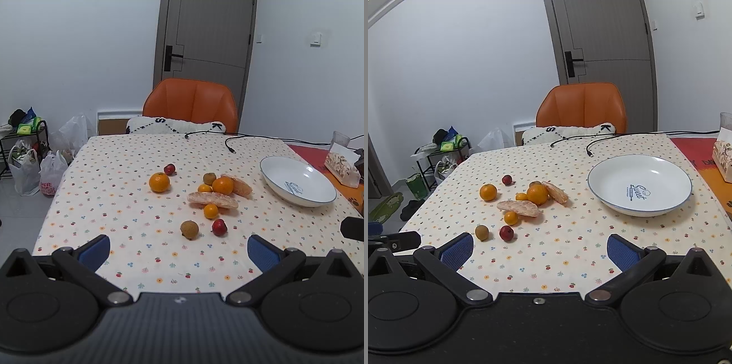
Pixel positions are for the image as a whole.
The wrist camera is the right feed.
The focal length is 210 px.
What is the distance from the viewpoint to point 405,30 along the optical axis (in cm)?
140.6

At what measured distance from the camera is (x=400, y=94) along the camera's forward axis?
1808 millimetres

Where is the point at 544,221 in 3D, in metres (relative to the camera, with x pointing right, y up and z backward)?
(-0.010, -0.070, -0.377)

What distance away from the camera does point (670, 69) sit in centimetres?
124.6

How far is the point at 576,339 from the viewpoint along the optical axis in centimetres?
4.0

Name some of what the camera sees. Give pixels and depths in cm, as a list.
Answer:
- white plate (670, 209): 29.0 cm

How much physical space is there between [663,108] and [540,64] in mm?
1149

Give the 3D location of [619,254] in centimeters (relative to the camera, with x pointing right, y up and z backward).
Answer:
(4.2, -4.3, -11.5)

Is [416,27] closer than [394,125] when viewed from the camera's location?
Yes

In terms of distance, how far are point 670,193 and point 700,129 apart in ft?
3.460

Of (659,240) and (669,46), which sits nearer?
(659,240)

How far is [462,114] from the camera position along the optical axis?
6.316 ft

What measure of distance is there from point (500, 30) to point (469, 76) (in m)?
0.533

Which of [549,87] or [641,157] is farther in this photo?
[549,87]

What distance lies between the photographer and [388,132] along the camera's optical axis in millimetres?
2061

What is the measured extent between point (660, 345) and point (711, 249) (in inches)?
12.44

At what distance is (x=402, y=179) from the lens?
95.19 inches

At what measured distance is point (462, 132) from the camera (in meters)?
2.033
